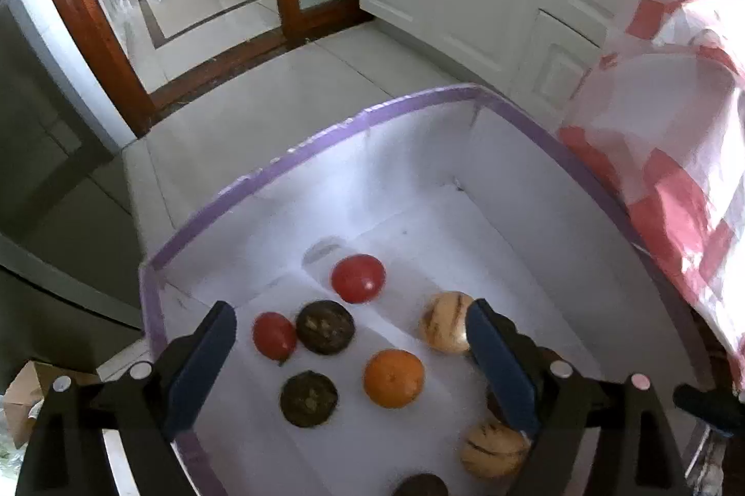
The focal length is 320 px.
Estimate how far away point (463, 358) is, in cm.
20.2
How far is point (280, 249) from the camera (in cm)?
20.7
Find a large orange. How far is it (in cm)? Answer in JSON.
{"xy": [394, 375], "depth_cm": 17.5}
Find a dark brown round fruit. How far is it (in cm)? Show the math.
Position in the image: (326, 328)
Edges: (304, 306), (345, 347)
Span in pixels = sqrt((345 - 304)^2 + (347 - 306)^2) = 58 px
True span: about 3.9 cm
Depth = focal length * true span / span in pixels = 320 * 3.9 / 58 = 21.5 cm
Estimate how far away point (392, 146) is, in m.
0.20
